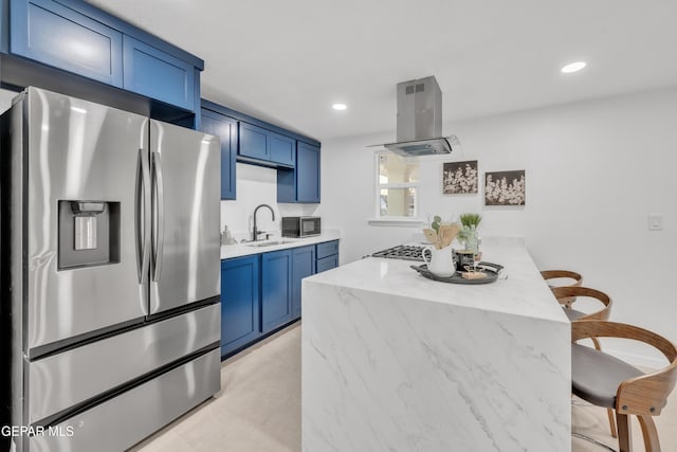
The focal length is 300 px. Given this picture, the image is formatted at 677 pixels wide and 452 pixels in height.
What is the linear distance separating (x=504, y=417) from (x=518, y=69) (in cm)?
232

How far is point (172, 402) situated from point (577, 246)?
362cm

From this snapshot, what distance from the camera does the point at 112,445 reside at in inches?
58.5

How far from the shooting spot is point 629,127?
267cm

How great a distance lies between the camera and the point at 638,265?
266 centimetres

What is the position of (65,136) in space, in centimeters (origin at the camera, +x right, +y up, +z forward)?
(-121, 40, 131)

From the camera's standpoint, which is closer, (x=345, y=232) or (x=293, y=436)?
(x=293, y=436)

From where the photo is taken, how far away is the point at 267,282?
296 cm

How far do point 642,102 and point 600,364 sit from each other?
104 inches

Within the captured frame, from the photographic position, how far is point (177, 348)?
1780mm

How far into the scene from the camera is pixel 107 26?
162 centimetres

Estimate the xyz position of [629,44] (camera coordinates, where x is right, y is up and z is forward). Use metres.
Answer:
(1.88, 1.17, 1.90)

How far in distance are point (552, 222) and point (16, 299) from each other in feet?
13.0

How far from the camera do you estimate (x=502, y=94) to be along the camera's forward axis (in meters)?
2.67

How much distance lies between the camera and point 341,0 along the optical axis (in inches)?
59.8

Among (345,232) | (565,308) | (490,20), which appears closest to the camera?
(490,20)

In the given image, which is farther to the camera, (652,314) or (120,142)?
(652,314)

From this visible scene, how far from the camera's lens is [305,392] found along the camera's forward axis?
4.80ft

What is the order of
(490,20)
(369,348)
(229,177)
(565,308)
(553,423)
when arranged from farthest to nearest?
(229,177) → (565,308) → (490,20) → (369,348) → (553,423)

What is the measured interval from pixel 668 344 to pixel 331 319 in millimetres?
1294

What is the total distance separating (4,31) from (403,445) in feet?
8.22

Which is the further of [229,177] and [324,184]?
[324,184]

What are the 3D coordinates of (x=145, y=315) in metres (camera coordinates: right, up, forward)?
(-1.06, -0.49, 1.62)
